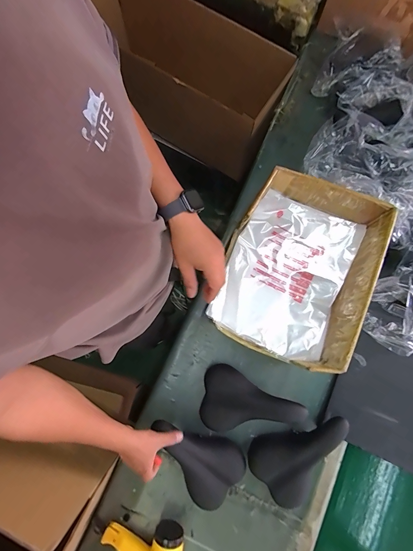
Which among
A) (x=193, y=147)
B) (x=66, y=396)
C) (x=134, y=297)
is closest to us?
(x=134, y=297)

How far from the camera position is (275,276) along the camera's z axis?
772 millimetres

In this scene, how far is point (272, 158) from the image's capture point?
867mm

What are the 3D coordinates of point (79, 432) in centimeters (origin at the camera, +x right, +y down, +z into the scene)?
(-21.9, 27.0, 47.8)

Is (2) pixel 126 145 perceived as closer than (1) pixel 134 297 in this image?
Yes

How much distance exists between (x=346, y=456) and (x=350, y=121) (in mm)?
953

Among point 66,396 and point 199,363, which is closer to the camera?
point 66,396

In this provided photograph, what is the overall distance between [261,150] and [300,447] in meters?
0.857

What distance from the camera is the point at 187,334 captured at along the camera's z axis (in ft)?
2.627

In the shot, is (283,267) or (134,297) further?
(283,267)

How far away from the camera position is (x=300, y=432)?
733 millimetres

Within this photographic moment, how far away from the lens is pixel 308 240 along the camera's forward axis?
770 millimetres

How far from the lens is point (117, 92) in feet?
0.912

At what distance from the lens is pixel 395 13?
0.846 metres

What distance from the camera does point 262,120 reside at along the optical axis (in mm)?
959

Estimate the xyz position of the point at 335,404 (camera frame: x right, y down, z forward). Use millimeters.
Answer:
(344, 346, 756)

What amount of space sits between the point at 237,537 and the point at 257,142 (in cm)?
114.9

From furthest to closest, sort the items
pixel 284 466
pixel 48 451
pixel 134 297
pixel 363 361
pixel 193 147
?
pixel 193 147 > pixel 363 361 > pixel 284 466 > pixel 48 451 > pixel 134 297

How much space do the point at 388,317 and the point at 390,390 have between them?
19.5 centimetres

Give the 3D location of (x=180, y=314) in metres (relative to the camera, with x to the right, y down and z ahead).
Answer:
(-0.138, 0.205, 1.467)

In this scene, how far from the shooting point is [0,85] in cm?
17.0

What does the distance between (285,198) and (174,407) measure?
25.26 inches

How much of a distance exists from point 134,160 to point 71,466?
662 mm
